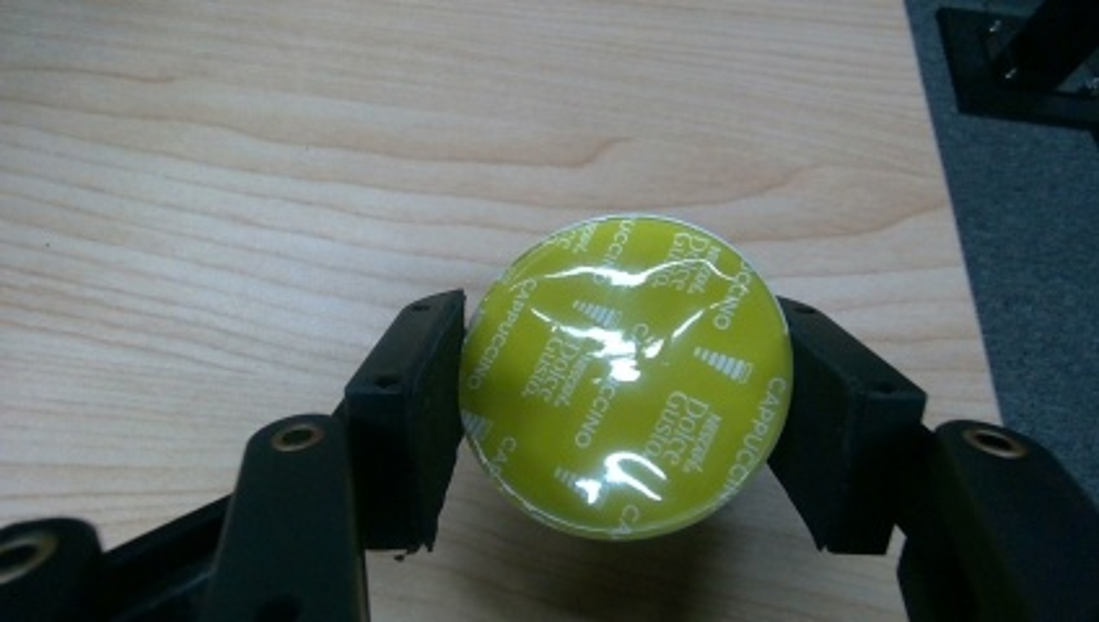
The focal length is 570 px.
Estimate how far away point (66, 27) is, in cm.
17.8
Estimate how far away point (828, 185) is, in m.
0.154
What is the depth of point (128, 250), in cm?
13.9
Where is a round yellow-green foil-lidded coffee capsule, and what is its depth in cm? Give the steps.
Pixel: (628, 358)
Endpoints: (494, 475), (757, 278)
Apparent size = √((757 - 494)² + (475 - 278)²) = 329 px
Actual size ≈ 5.0 cm
Distance = focal length × actual size / apparent size = 570 × 5.0 / 329 = 8.7 cm
